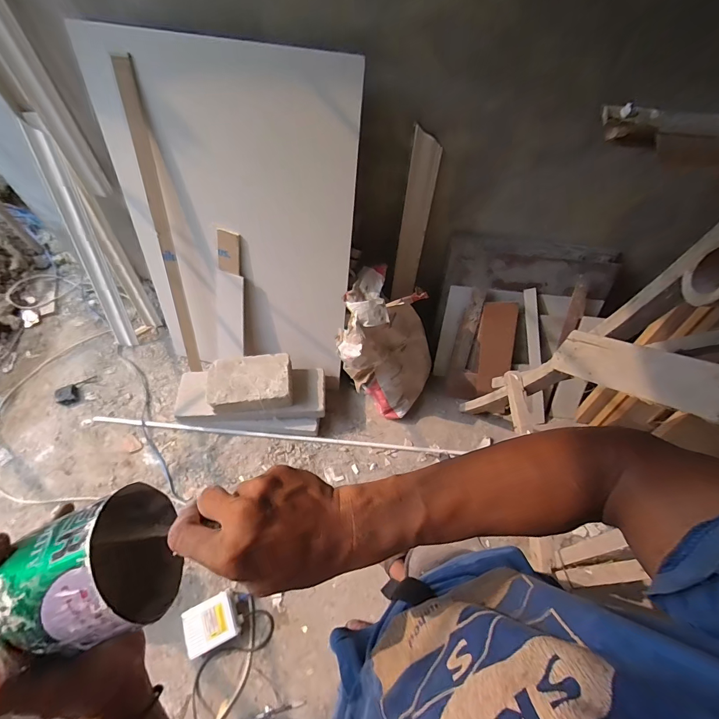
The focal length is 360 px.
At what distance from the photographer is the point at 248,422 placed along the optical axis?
155.7 cm

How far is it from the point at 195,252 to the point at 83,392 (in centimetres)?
91.6

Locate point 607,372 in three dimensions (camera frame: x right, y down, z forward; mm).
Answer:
(551, 29, 791)

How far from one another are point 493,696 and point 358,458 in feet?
4.34

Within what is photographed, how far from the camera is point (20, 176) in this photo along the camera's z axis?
1456mm

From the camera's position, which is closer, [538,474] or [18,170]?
[538,474]

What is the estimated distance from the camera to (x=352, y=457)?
1545 mm

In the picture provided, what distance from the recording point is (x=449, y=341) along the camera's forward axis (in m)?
1.61

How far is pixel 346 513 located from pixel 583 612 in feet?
0.60

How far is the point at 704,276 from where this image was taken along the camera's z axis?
31.1 centimetres

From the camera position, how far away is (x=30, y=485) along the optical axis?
148.6 centimetres

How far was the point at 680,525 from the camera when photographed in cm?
24.0

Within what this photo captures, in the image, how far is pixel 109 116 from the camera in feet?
3.66

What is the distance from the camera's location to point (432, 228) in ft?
4.54

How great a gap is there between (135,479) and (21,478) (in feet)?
1.53

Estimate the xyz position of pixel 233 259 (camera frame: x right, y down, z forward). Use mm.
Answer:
(-475, -376, 1348)

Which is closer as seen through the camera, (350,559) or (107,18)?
(350,559)

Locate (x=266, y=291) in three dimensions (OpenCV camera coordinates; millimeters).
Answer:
(-372, -273, 1430)

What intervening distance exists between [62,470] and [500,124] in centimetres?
206.6

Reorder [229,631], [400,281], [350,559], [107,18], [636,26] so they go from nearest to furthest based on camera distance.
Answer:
[350,559] → [636,26] → [107,18] → [229,631] → [400,281]

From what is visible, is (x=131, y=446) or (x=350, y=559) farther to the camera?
(x=131, y=446)

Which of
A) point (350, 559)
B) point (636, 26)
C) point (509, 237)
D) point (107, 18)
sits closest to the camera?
point (350, 559)

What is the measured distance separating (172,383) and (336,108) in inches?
54.44
